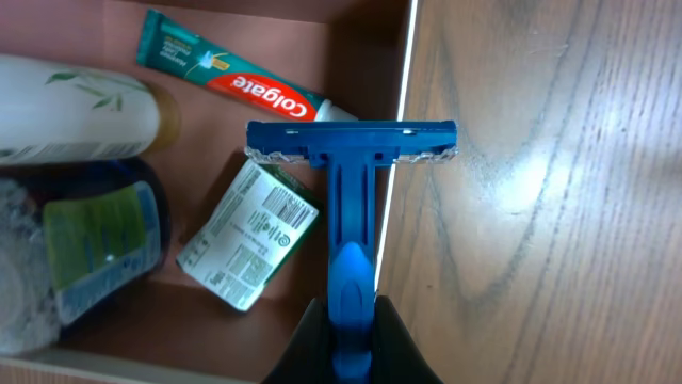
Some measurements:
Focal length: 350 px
greater camera distance (pixel column 201, row 237, pixel column 47, row 242)	pixel column 201, row 237
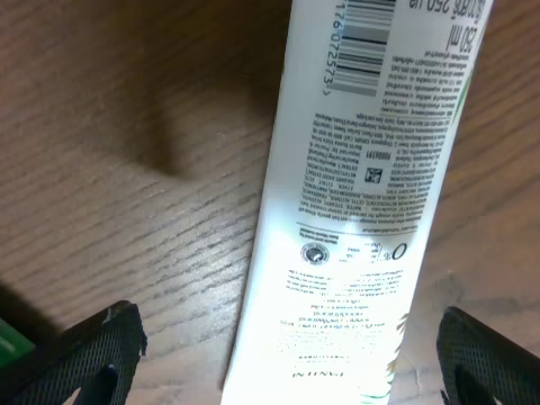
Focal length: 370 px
greater camera distance (pixel column 451, row 234, pixel column 118, row 59)	pixel column 451, row 234
